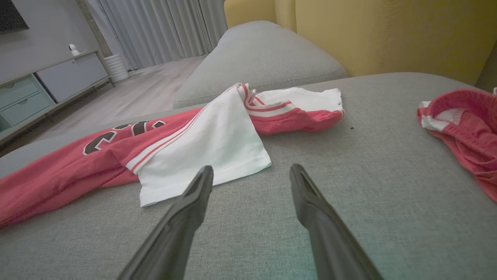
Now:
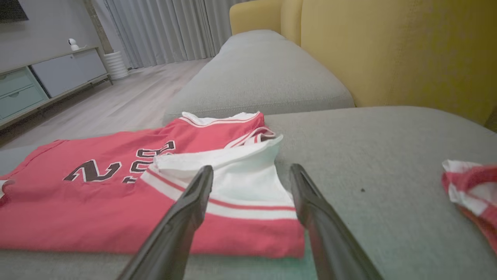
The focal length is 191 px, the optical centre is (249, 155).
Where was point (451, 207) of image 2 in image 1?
[423, 132]
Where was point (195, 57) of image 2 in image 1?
[192, 54]
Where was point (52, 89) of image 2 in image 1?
[57, 94]
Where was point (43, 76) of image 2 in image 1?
[48, 82]
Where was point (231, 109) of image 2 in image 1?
hidden
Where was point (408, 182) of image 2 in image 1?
[389, 120]
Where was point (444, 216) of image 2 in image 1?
[417, 138]
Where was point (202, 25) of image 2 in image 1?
[198, 21]
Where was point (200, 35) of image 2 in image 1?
[196, 32]
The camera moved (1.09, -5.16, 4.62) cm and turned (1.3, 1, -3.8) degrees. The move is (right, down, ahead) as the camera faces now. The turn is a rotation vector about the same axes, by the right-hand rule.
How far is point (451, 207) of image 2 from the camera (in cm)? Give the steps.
Same point in image 1: (423, 132)
Lens distortion: too large to triangulate
Estimated depth ≈ 15.5 cm
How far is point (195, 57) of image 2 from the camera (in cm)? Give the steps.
Same point in image 1: (192, 54)
Lens distortion: small
Without the rotation = (192, 54) rotated by (-1.3, -1, 3.8) degrees = (196, 55)
Shift in y = 55 - 57 = -2 px, too small to triangulate
Estimated depth ≈ 332.0 cm
